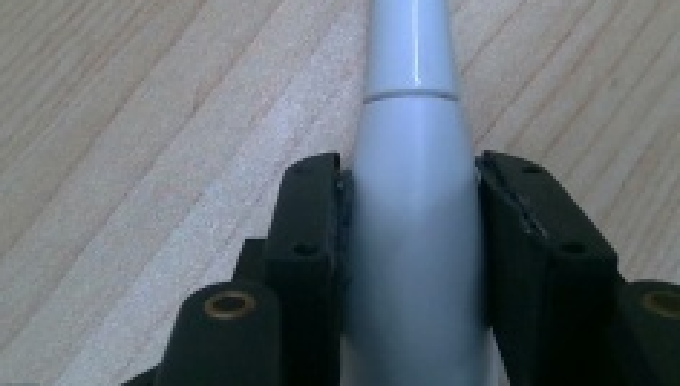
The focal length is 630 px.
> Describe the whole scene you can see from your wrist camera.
Two black gripper fingers are on either side of a smooth, whitish object that narrows toward the top of the view and has a thin seam across it. Behind it is a light surface with a diagonal wood grain. Brass-colored rings are visible on the black gripper parts near the bottom corners.
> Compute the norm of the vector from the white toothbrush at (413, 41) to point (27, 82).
Approximately 7.3 centimeters
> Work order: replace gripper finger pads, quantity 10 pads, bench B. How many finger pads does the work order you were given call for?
The work order calls for 10 finger pads.
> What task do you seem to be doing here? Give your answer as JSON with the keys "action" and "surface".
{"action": "gripping a smooth, pale, tapered object", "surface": "light wood-grain"}
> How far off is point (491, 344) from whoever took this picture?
Approximately 8.8 centimeters
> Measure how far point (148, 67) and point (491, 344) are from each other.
Approximately 7.7 centimeters
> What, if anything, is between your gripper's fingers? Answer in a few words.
A smooth, pale, tapered object
